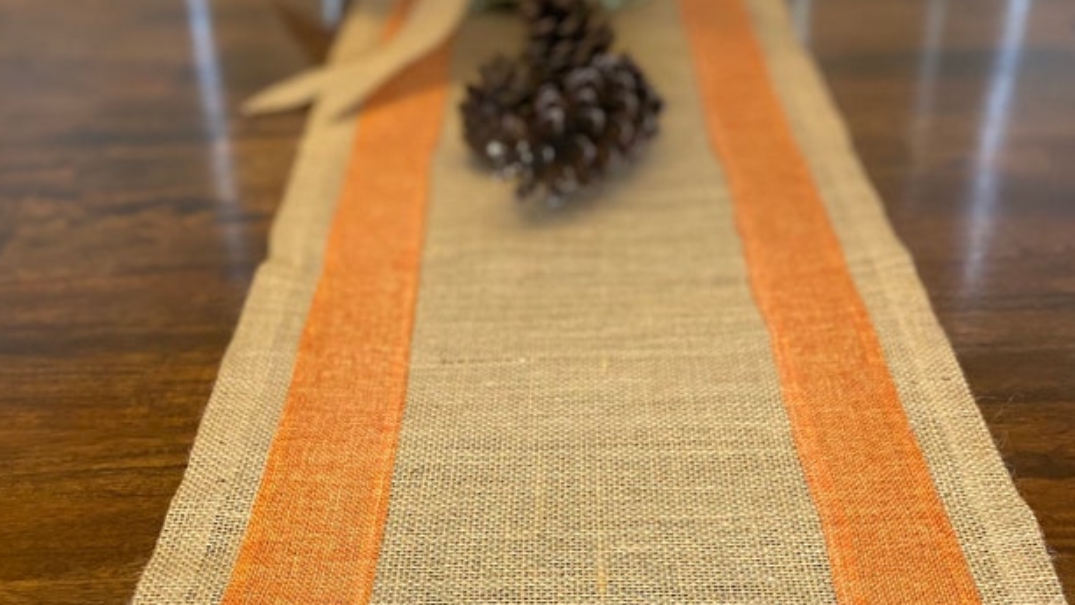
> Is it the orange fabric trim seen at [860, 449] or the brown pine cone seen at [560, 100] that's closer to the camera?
orange fabric trim
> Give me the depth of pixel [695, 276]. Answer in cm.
94.4
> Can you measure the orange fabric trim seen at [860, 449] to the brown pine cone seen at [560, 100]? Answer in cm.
28.5
